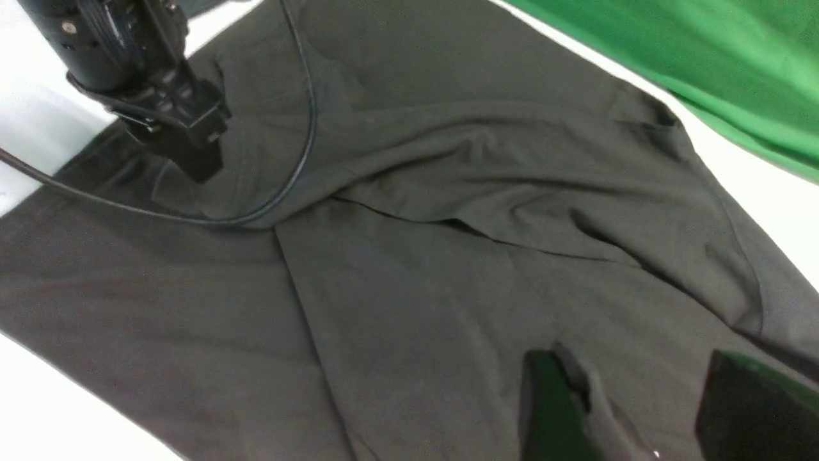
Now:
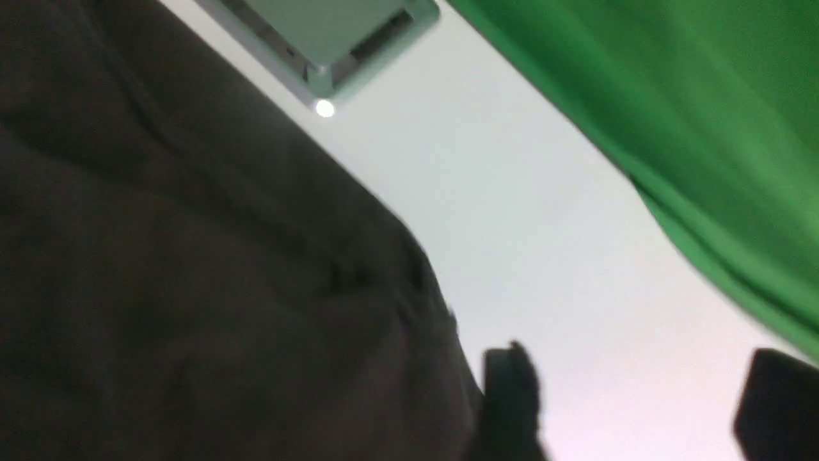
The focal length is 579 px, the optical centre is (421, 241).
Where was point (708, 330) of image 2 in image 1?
[758, 199]
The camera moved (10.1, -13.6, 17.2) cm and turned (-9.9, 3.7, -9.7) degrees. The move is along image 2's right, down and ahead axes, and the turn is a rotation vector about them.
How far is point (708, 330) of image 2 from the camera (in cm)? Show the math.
In image 1: (758, 199)
Lens distortion: small
Without the rotation = (758, 199) rotated by (9.9, -3.7, 9.7) degrees = (726, 154)
Parallax in y = 154 - 330 = -176 px
Pixels from centre = 154 - 241 = -87 px
Depth = (focal length × move down - pixels from centre × move ahead) / parallax = (579 × (-13.6) - (-87) × 17.2) / (-176) = (-7874.4 - (-1496.4)) / (-176) = -6378 / (-176) = 36.2 cm
